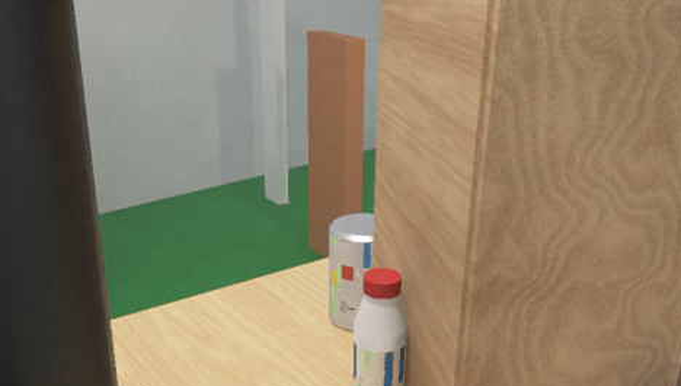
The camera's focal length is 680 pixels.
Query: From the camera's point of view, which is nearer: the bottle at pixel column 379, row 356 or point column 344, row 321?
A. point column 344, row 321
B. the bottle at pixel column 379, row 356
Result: B
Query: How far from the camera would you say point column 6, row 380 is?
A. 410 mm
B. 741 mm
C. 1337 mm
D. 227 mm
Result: D
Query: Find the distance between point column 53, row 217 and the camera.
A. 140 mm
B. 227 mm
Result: B
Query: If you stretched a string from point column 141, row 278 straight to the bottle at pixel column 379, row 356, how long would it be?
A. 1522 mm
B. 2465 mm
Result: B
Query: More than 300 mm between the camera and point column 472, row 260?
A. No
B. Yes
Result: B
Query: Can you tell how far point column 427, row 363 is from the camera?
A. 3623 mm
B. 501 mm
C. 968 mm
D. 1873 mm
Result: B
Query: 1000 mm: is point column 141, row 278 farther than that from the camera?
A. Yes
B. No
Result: A
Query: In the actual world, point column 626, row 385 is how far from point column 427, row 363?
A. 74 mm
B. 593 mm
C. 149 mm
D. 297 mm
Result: C
